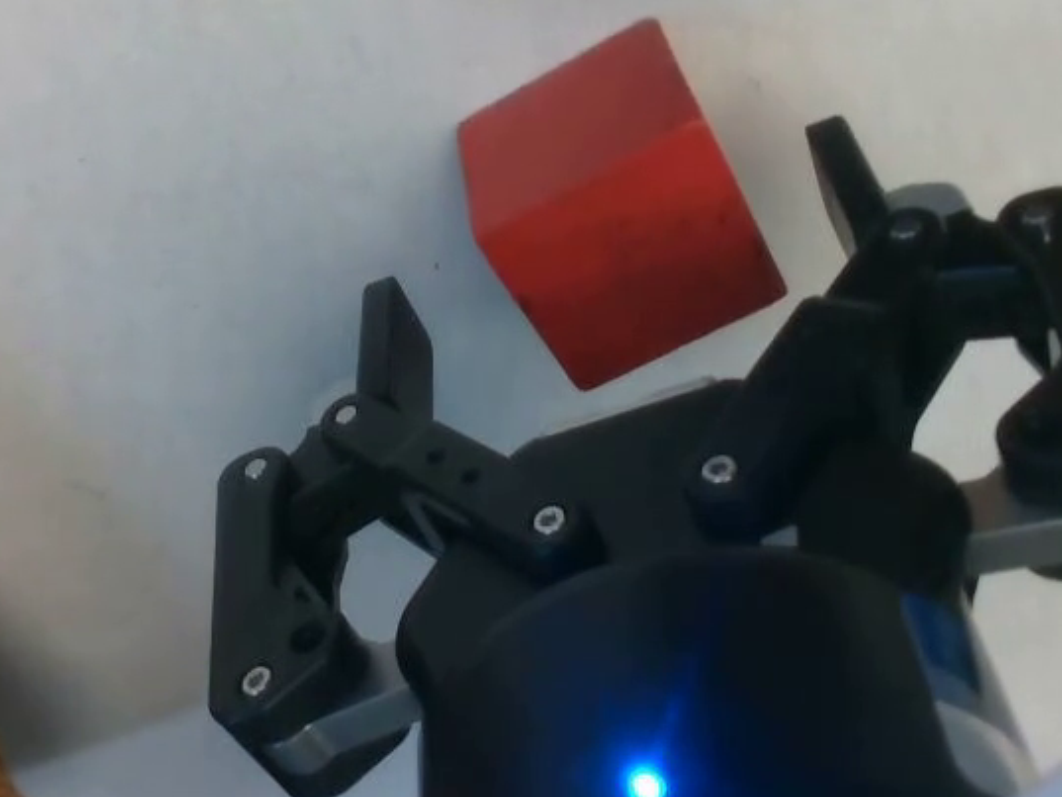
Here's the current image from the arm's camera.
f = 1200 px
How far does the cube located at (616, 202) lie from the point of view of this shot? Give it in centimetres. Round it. 23 cm or so.
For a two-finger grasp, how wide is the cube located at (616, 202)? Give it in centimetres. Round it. Close to 5 cm.
